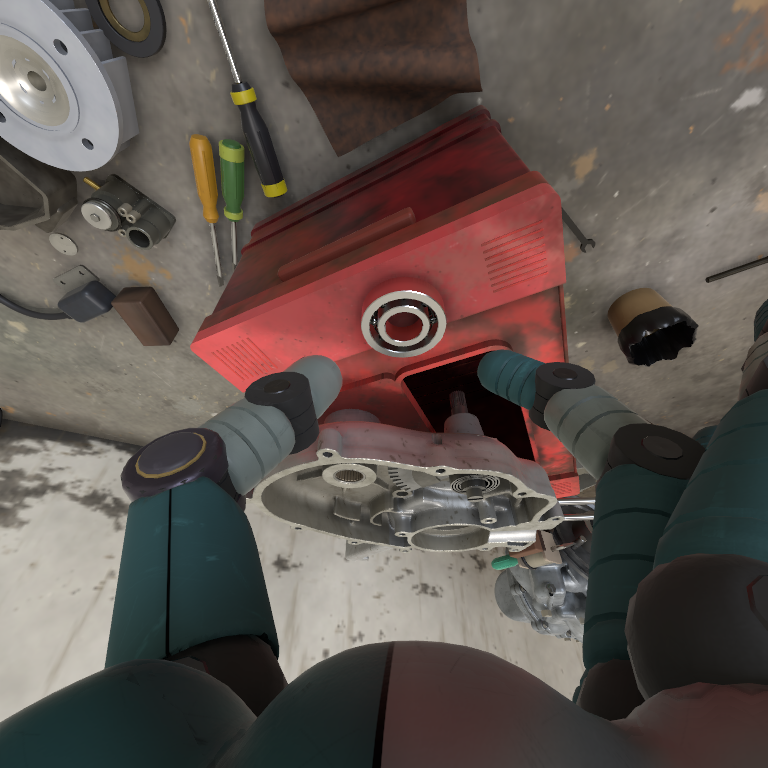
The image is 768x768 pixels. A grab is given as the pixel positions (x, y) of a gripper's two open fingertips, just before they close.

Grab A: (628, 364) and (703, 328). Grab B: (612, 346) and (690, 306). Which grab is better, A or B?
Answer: B

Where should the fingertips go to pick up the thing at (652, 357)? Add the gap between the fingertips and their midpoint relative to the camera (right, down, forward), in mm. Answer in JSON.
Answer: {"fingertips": [[614, 349], [691, 308]], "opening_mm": 90, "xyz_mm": [344, -70, 444]}

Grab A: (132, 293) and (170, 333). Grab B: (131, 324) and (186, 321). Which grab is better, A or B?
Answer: B

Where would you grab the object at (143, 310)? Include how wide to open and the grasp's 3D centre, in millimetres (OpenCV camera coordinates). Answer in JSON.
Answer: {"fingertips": [[106, 287], [166, 291]], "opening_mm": 74, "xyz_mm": [-320, -123, 445]}

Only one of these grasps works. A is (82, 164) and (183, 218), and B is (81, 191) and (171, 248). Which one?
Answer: B

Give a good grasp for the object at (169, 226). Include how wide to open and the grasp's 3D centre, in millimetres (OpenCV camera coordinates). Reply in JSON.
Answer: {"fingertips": [[96, 173], [167, 248]], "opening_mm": 82, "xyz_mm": [-260, -177, 359]}

